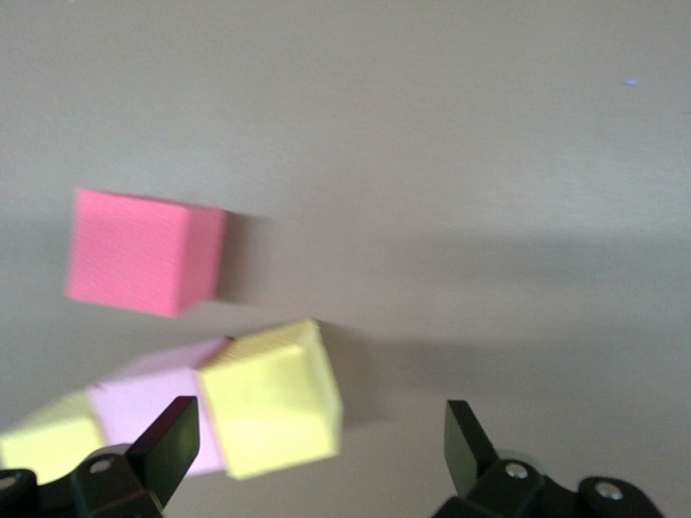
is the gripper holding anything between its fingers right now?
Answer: no, nothing between them
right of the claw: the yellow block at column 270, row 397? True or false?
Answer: False
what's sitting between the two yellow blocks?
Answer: a light purple block
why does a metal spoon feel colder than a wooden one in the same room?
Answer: metal conducts heat away from your hand faster than wood does.
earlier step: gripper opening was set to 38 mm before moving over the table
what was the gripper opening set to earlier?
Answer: it was set to 38 mm.
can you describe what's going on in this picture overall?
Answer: a few pastel and bright colored blocks sit on a plain grey surface, with most of them bunched together toward the lower left. two dark gripper fingers reach in from the bottom edge, and the view is a bit blurry.
